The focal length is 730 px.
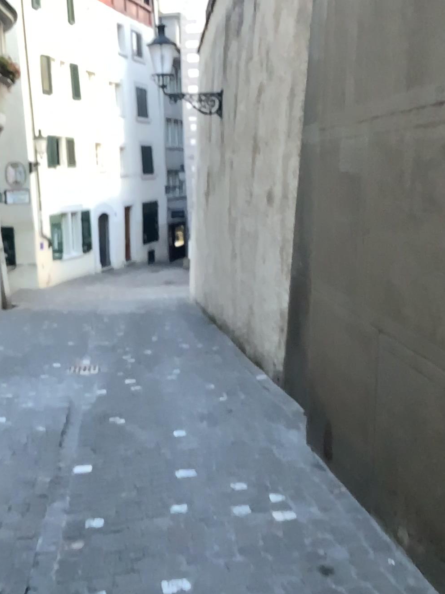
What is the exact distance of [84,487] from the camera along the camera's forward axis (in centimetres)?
377

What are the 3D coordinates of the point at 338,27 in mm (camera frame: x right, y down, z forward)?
(581, -1351, 3682)

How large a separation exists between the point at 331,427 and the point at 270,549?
1.10 metres

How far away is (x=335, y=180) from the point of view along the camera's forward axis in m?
3.78

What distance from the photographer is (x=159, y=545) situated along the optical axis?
3054 millimetres

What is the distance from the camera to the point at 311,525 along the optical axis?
127 inches

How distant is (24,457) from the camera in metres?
4.26

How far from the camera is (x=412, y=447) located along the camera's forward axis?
2813 mm

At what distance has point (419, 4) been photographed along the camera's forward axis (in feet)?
8.80

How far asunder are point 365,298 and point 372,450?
26.8 inches

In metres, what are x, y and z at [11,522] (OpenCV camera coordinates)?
(-0.98, 1.04, 3.32)

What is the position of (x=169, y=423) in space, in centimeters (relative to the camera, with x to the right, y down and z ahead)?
(-35, 85, 485)

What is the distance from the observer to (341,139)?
3638 mm

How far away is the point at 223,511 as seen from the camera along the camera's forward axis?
339 centimetres
